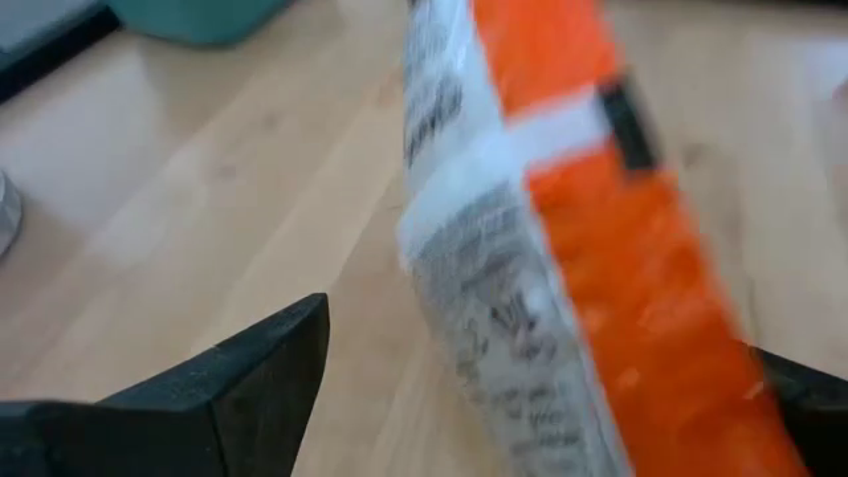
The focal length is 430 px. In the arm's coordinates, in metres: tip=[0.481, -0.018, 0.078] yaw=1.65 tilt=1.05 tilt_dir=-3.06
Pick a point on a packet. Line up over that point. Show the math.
Packet: pixel (570, 265)
Where the gripper would land: (466, 317)
Gap right in the picture: about 0.009 m
Gap up in the picture: about -0.022 m, ignoring height (the point only appears above the landing spot because of the viewpoint)
Picture right, in the arm's axes = (cos(yaw), sin(yaw)) = (cos(1.65), sin(1.65)) = (-0.079, 0.997)
Picture up, in the arm's axes = (-sin(yaw), cos(yaw)) = (-0.997, -0.079)
Move = gap right * picture right + gap up * picture up = 0.009 * (-0.079, 0.997) + (-0.022) * (-0.997, -0.079) = (0.021, 0.011) m
Goal = tip + move = (0.481, -0.018) + (0.021, 0.011) = (0.502, -0.007) m
Distance to move = sqrt(0.021^2 + 0.011^2) = 0.024 m
Already lined up (within 0.02 m)? 0.024 >= 0.02, so no
